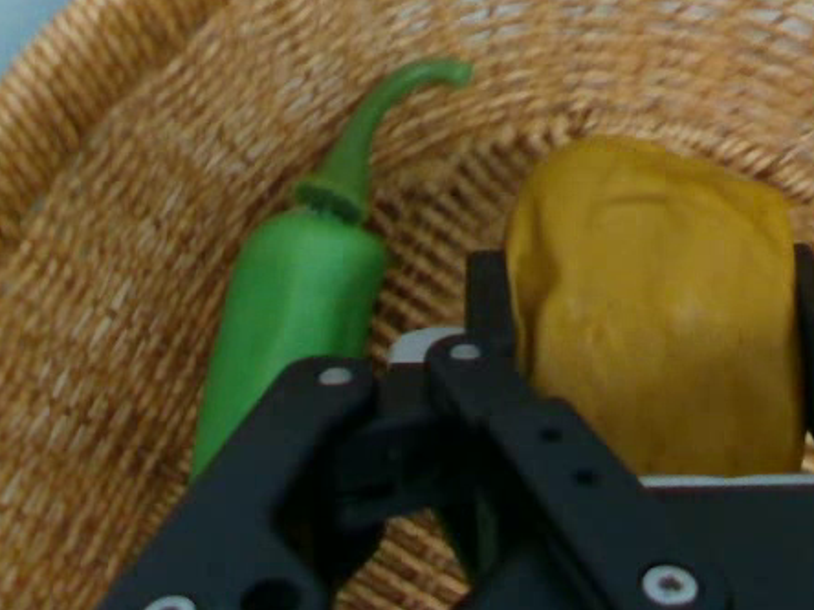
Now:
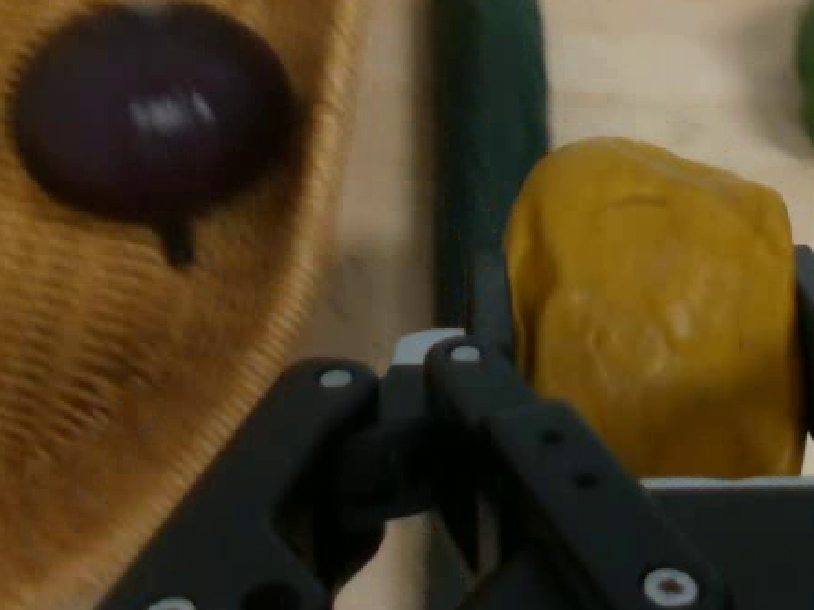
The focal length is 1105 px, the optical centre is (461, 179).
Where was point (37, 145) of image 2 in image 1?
out of view
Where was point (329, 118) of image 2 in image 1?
out of view
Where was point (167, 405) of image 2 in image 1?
out of view
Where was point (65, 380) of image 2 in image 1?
out of view
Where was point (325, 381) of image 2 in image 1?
on the gripper
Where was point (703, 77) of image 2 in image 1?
out of view
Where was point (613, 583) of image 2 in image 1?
on the gripper
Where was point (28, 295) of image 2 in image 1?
out of view
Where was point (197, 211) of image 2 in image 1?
out of view
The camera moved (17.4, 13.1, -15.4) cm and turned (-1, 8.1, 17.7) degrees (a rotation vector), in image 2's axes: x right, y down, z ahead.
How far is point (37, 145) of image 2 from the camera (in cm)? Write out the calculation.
Match in image 1: out of view, so can't triangulate
Depth: about 31.8 cm
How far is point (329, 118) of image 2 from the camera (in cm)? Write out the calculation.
Match in image 1: out of view, so can't triangulate
Depth: about 31.7 cm
